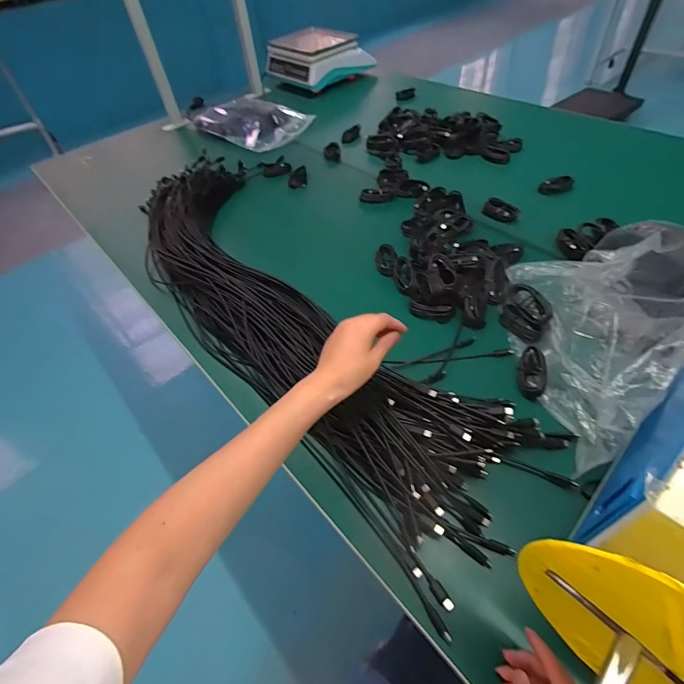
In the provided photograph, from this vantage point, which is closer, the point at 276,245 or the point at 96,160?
the point at 276,245

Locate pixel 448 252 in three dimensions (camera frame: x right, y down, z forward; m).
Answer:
(0.194, -0.163, 0.708)

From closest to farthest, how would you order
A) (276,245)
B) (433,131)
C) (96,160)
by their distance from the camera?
1. (276,245)
2. (433,131)
3. (96,160)

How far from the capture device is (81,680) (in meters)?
0.22

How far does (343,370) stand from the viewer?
1.329 ft

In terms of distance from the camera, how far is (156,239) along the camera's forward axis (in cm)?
80.6

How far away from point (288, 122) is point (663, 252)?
987mm

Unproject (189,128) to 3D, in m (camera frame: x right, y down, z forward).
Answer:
(-0.465, -0.652, 1.189)

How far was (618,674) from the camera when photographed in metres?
0.23

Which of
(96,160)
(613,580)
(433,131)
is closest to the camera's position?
(613,580)

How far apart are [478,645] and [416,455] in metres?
0.18

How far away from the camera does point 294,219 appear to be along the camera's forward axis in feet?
2.94

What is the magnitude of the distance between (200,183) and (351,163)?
382 mm

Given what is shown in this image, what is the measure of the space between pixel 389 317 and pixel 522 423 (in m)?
0.22

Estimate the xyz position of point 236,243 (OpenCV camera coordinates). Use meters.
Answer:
(-0.224, -0.209, 0.829)

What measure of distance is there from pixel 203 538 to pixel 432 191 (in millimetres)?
772

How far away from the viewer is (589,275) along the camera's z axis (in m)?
0.57

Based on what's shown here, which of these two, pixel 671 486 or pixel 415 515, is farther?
pixel 415 515

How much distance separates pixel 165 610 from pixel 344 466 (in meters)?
0.24

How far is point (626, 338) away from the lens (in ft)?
1.83

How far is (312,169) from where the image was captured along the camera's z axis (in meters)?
0.99

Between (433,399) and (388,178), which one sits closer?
(433,399)

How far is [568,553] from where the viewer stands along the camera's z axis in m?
0.23
